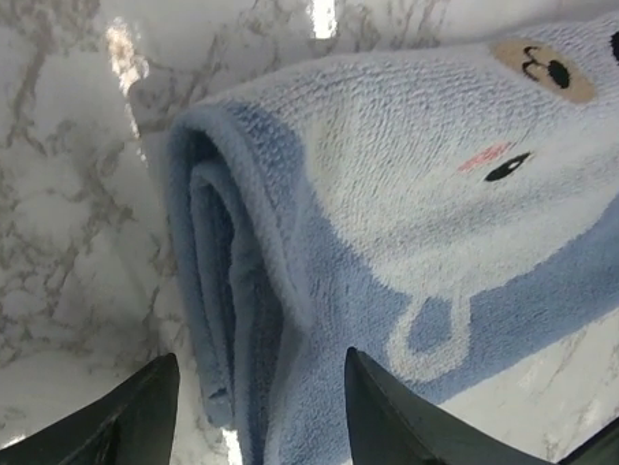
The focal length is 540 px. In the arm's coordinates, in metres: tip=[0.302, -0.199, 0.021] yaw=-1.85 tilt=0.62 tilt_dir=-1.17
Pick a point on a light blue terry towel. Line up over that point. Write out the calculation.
Light blue terry towel: at (429, 209)
Going straight down, the gripper lands at: (257, 364)
Gap right in the picture ≈ 0.052 m
Gap up in the picture ≈ 0.038 m
Picture right, in the arm's axes = (cos(yaw), sin(yaw)) = (cos(-1.85), sin(-1.85)) = (-0.276, -0.961)
Picture up, in the arm's axes = (-sin(yaw), cos(yaw)) = (0.961, -0.276)
Move = gap right × picture right + gap up × picture up = 0.052 × (-0.276, -0.961) + 0.038 × (0.961, -0.276) = (0.022, -0.060) m
Goal = tip + move = (0.302, -0.199) + (0.022, -0.060) = (0.324, -0.259) m
Length of the move = √(0.022² + (-0.060)²) = 0.064 m
Already lined up (within 0.02 m)? 0.064 ≥ 0.02, so no
